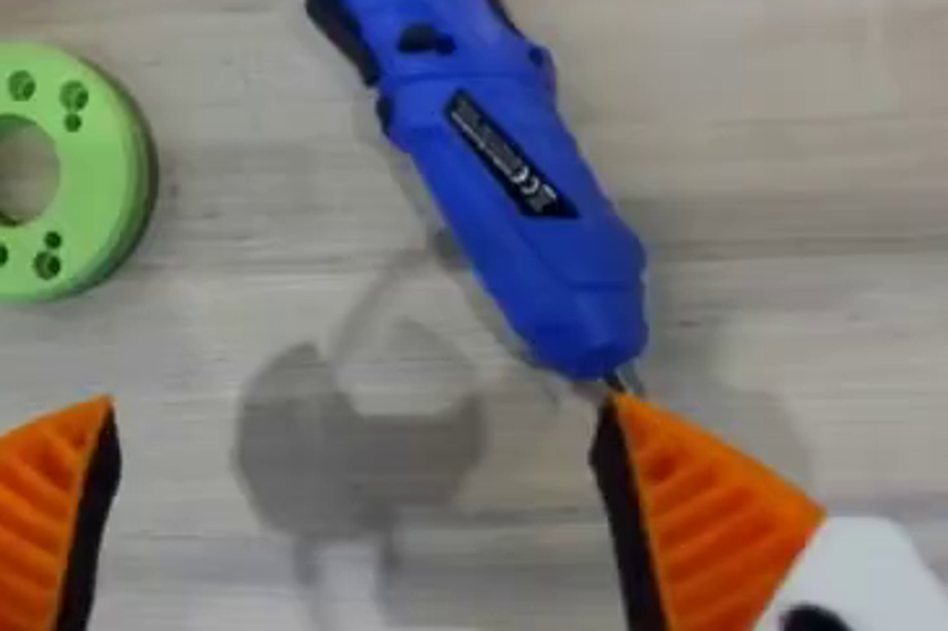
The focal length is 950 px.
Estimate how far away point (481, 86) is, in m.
0.274
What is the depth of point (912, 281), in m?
0.310
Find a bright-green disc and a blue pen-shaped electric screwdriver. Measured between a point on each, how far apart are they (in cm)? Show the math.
Bright-green disc: at (6, 89), depth ≈ 32.2 cm
Blue pen-shaped electric screwdriver: at (406, 6), depth ≈ 27.9 cm
Offset in the image plane ≈ 13.3 cm
Depth offset = 32.2 − 27.9 = 4.3 cm
Straight-line distance = √(offset in the image plane² + depth offset²) = √(13.3² + 4.3²) = 14.0 cm
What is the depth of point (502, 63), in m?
0.276
